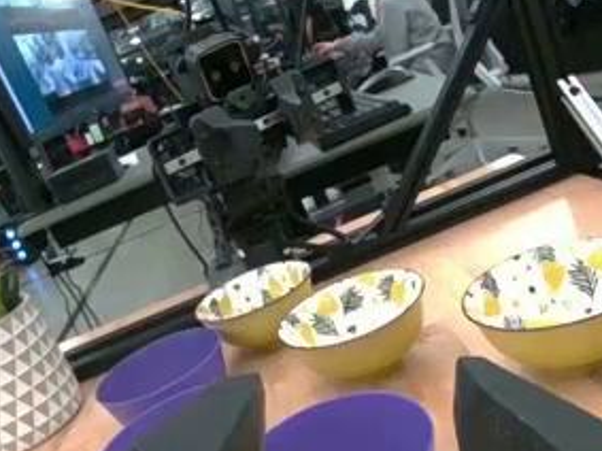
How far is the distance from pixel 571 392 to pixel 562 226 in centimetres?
27.3

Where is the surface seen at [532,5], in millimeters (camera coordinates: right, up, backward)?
(241, 229, -733)

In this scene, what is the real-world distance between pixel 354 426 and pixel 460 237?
0.362m

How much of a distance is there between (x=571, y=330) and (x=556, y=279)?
102mm

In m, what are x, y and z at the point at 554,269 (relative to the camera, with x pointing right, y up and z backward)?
(0.180, -0.032, -0.493)

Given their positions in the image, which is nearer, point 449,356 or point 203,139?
point 449,356

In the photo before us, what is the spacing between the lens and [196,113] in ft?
2.177

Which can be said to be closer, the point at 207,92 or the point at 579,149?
the point at 207,92

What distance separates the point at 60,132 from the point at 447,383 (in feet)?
3.053

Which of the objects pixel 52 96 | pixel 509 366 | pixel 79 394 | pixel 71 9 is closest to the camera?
pixel 509 366

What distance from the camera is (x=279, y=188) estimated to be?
761 millimetres

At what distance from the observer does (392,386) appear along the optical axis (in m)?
0.505

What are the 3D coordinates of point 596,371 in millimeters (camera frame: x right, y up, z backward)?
(184, -91, -427)

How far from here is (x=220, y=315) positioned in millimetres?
690

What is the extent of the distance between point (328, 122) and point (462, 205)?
0.697 feet

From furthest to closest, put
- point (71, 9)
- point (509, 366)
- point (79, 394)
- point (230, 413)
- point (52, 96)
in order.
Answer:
1. point (71, 9)
2. point (52, 96)
3. point (79, 394)
4. point (509, 366)
5. point (230, 413)

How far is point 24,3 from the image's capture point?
1254mm

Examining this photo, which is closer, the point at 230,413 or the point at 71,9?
the point at 230,413

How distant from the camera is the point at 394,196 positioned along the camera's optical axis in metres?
0.776

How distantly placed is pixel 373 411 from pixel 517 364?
0.118 metres

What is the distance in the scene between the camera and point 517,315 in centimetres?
48.7

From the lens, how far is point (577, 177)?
0.767 meters

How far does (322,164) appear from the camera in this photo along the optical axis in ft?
3.681
